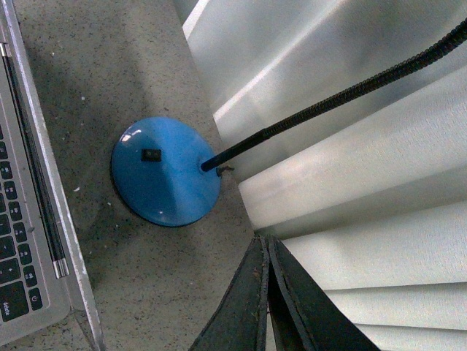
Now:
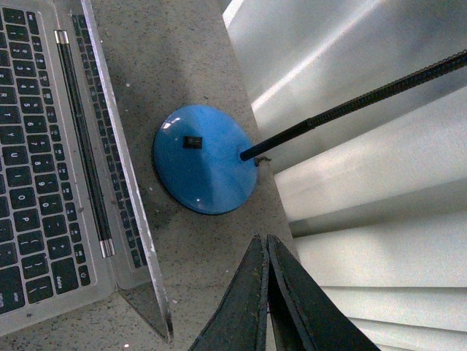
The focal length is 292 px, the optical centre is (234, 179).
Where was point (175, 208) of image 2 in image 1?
[136, 222]
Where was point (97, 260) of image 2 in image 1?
[50, 282]
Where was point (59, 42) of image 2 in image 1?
[5, 56]
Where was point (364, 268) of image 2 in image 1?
[325, 271]
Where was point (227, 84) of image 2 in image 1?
[188, 95]
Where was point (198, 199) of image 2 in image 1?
[160, 212]
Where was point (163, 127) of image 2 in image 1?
[122, 140]
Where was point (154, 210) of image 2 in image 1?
[113, 226]
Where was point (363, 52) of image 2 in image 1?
[314, 64]
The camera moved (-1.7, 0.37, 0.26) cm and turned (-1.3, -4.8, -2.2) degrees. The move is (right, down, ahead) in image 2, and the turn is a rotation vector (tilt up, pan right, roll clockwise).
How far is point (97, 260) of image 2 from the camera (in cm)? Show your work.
Same point in image 1: (50, 282)
Lens distortion: small
With the camera's turn undone = (50, 282) rotated by (1.3, 4.8, 2.2) degrees = (80, 264)
Shift in x = 80 - 97 = -17 px
Pixels from centre = 80 - 234 = -154 px
Depth = (focal length * move right - pixels from centre * move ahead) / shift = (292 * (-1.7) - (-154) * 0.26) / (-17) = (-496.4 - (-40.04)) / (-17) = -456.36 / (-17) = 26.8 cm
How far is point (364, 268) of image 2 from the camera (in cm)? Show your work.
Same point in image 1: (325, 271)
Lens distortion: small
With the camera's turn undone = (325, 271) rotated by (1.3, 4.8, 2.2) degrees = (348, 270)
Shift in x = 348 - 364 = -16 px
Pixels from centre = 348 - 234 = 114 px
Depth = (focal length * move right - pixels from centre * move ahead) / shift = (292 * (-1.7) - 114 * 0.26) / (-16) = (-496.4 - 29.64) / (-16) = -526.04 / (-16) = 32.9 cm
